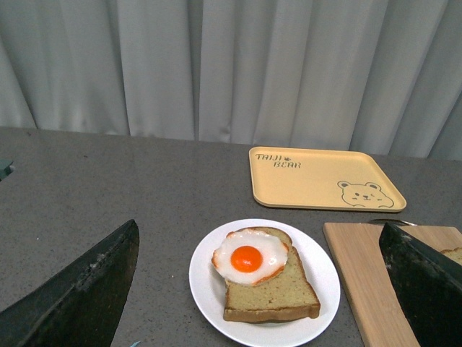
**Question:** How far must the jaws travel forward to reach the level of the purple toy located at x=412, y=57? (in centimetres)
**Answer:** This photo doesn't show any purple toy.

